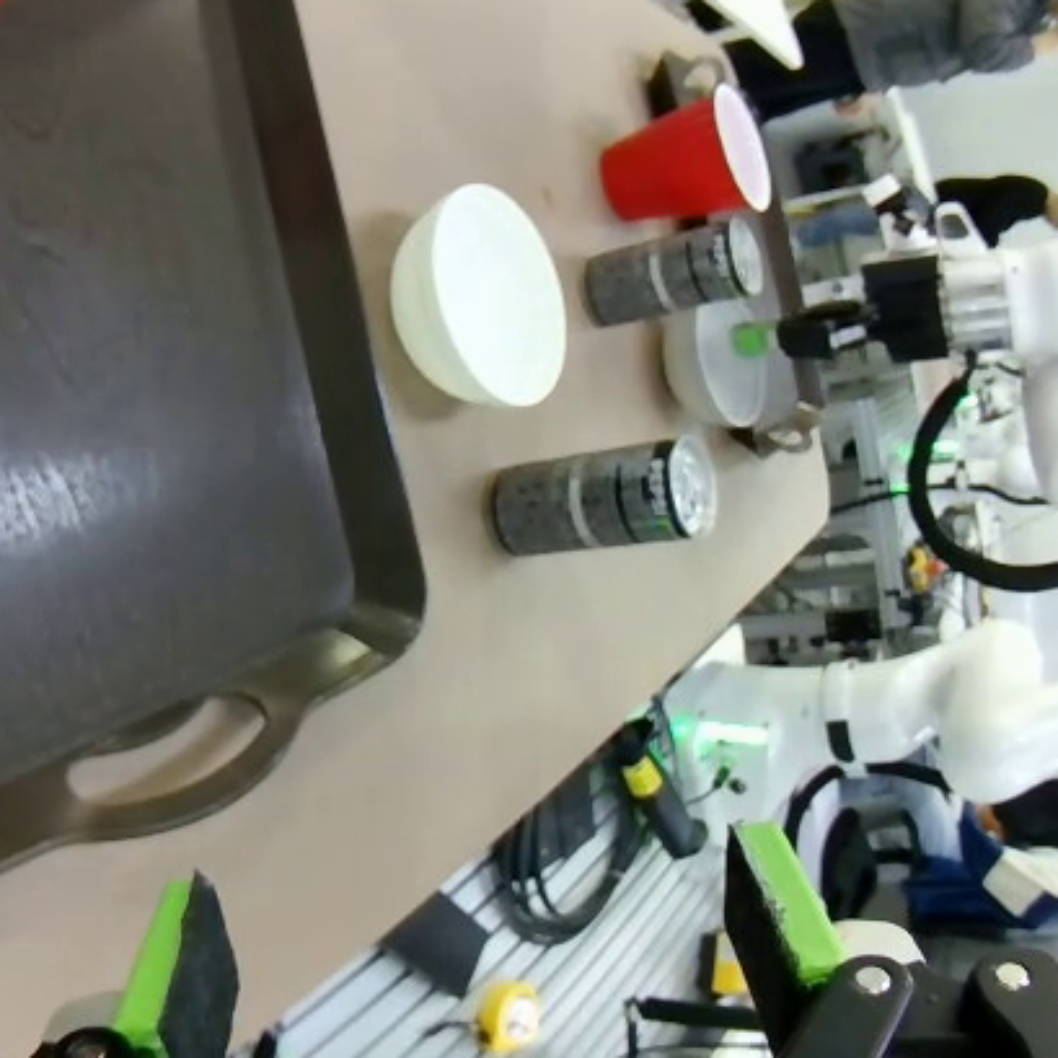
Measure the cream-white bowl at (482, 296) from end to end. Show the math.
Physical size ≈ 10.4 cm
Endpoints: (441, 198), (511, 407)
Size in the image = √((511 - 441)² + (407 - 198)²) = 220 px
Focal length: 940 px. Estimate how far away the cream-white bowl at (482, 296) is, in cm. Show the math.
Distance = focal length × physical size / size in the image = 940 × 10.4 / 220 = 44.4 cm
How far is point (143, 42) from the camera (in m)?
0.343
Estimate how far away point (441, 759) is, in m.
0.453
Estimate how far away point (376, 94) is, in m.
0.468
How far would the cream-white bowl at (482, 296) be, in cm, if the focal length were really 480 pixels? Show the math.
Distance = focal length × physical size / size in the image = 480 × 10.4 / 220 = 22.7 cm
